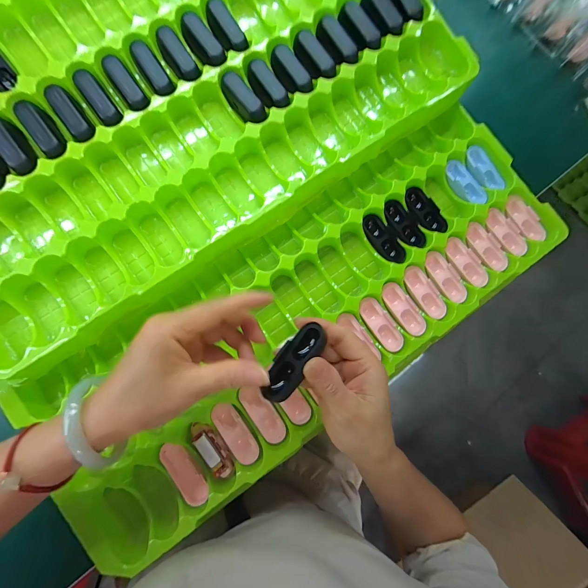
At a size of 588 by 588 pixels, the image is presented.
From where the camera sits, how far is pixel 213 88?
11.10 inches

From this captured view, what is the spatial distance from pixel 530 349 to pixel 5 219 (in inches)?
51.14

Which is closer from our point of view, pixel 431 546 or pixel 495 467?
pixel 431 546

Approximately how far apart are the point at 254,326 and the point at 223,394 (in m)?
0.102

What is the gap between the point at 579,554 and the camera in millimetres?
587

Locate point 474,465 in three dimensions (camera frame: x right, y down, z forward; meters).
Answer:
(0.573, 0.544, 0.868)

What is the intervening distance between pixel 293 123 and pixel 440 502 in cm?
43.1

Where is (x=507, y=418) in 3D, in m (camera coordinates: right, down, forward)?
(0.725, 0.425, 0.930)

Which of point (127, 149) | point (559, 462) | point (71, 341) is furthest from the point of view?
point (559, 462)

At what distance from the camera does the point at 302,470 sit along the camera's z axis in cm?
38.7

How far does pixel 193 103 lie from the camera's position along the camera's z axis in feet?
0.922

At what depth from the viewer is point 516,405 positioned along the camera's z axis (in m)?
0.949

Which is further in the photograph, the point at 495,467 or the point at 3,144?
the point at 495,467

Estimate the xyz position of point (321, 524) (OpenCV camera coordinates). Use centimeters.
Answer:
(2.6, 22.0, 26.1)

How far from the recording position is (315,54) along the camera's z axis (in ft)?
0.947

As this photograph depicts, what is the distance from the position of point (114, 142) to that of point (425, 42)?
35.2cm

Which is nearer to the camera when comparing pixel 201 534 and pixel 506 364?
pixel 201 534

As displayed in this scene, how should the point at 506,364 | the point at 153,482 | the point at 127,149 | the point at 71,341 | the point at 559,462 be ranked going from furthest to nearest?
the point at 506,364 → the point at 559,462 → the point at 127,149 → the point at 153,482 → the point at 71,341

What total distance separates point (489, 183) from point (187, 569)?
483mm

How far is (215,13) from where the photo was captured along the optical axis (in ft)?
0.921

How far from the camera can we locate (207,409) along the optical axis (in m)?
0.270

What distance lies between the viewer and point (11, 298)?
0.794 feet

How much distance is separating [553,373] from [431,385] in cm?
37.0
